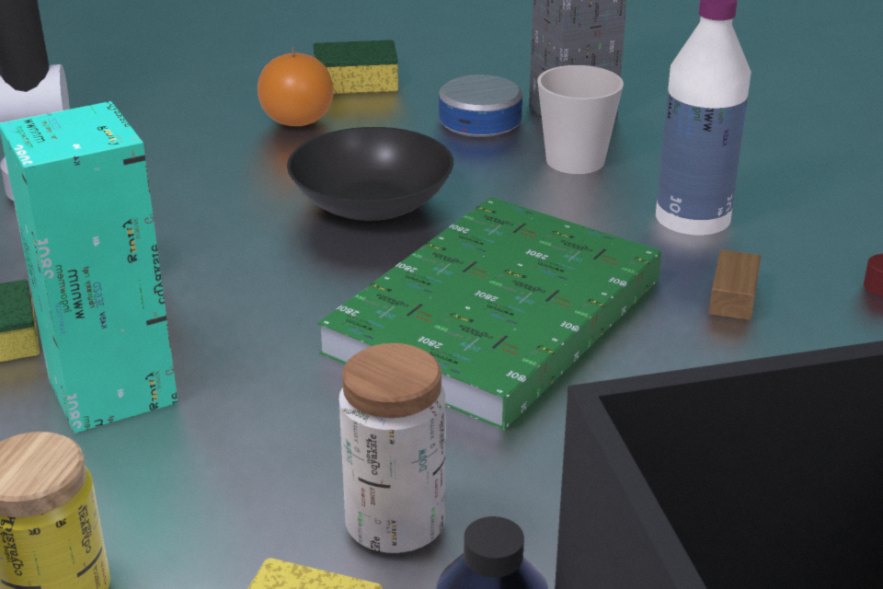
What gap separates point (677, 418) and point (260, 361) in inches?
17.95

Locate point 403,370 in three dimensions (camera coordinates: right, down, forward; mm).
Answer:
(-22, 45, 767)

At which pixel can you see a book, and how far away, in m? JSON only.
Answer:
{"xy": [498, 305], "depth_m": 1.000}

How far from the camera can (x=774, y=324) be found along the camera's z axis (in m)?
1.028

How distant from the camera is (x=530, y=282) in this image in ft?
3.369

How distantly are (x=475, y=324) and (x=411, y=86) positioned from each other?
514mm

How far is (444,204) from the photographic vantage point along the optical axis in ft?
3.918

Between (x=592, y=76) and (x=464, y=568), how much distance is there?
0.708 meters

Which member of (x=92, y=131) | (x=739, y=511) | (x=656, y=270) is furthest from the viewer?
(x=656, y=270)

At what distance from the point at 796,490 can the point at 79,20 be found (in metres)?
1.206

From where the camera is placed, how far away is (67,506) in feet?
2.370

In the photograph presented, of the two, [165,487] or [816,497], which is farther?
[165,487]

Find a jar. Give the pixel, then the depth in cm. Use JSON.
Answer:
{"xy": [393, 447], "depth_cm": 75.9}

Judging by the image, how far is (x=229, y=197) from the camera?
1206mm

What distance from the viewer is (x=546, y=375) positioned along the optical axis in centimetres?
94.8

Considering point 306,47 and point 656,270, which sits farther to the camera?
point 306,47

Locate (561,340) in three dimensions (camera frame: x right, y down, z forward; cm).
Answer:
(8.8, 3.3, 96.0)

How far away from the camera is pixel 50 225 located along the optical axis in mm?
827

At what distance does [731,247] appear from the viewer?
1130 mm
